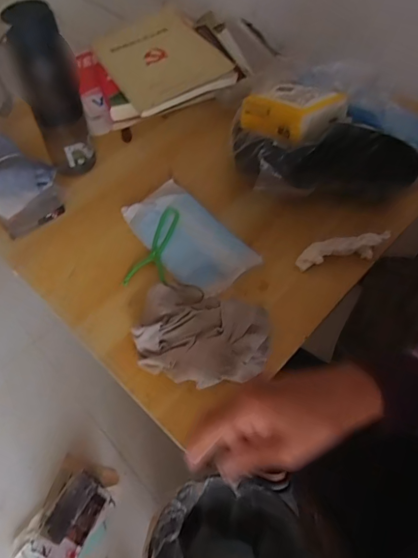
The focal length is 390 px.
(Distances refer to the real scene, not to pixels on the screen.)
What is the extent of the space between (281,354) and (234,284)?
0.349 ft

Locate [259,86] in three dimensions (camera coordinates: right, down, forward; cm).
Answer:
(8.2, -32.8, 69.1)

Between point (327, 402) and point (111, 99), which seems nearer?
point (327, 402)

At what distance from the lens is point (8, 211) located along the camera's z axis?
526 mm

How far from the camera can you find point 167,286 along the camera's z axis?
0.496 meters

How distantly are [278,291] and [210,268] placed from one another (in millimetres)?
92

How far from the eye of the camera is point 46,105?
0.524 metres

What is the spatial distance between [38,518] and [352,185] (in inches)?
35.22

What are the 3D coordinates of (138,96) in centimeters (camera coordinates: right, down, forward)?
(-12.6, -32.1, 69.0)

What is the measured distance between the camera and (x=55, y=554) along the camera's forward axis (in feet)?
2.517

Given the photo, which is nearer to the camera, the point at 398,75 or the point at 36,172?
the point at 36,172

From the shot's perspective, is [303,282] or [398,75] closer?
[303,282]

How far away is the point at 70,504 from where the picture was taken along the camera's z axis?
0.796 m

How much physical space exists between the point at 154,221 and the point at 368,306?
1.266 ft

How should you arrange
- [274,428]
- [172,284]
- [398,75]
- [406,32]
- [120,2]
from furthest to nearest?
[120,2]
[398,75]
[406,32]
[172,284]
[274,428]

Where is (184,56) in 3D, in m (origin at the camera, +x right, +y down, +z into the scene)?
(-0.047, -0.399, 0.714)

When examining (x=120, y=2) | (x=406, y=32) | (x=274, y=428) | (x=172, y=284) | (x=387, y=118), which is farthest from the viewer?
(x=120, y=2)

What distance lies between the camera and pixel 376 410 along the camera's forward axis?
12.68 inches

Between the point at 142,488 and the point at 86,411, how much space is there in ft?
0.726

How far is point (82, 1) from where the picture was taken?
4.240 feet

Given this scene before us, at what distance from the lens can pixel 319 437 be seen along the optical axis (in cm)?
31.4

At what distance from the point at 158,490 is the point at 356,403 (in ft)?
2.286

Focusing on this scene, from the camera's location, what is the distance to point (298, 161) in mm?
505
